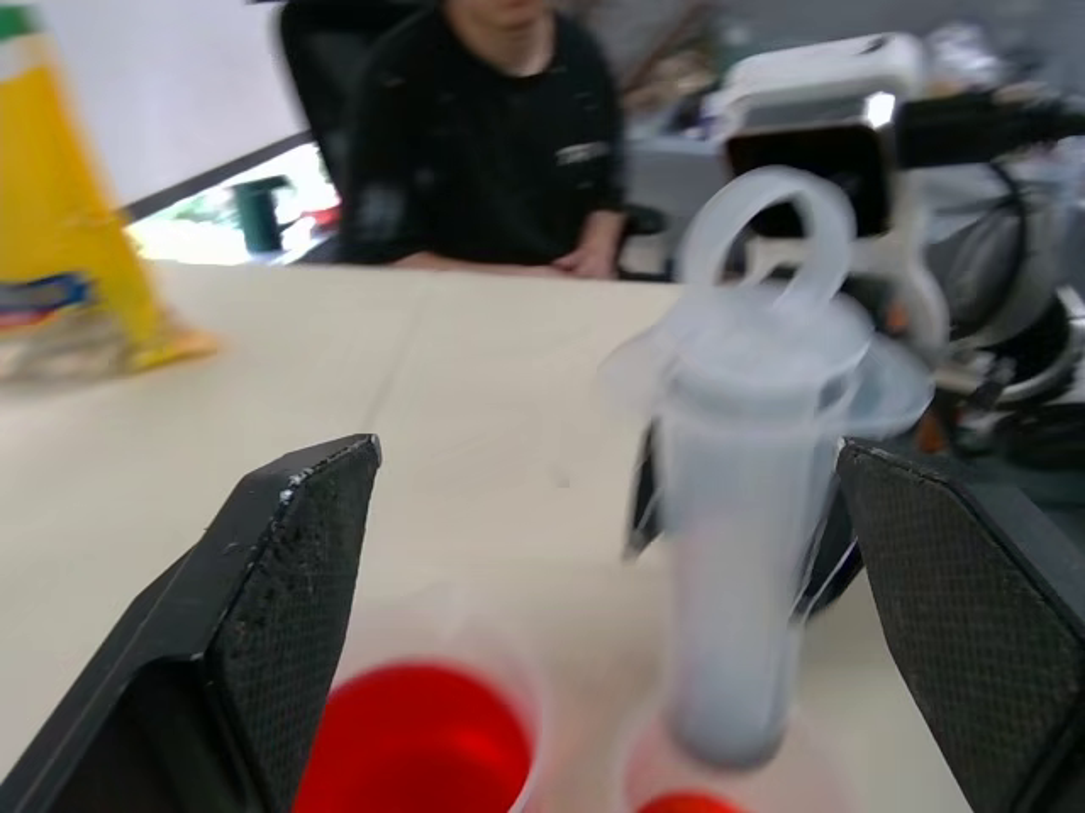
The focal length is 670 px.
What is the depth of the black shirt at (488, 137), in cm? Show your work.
Physical span ~ 39.2 cm
Opposite edges: (351, 137), (621, 137)
Span in pixels = 621 - 351 = 270 px
Depth = focal length * physical span / span in pixels = 670 * 39.2 / 270 = 97.3 cm
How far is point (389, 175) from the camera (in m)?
0.866
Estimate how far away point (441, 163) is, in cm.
87.9
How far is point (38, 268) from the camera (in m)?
0.435
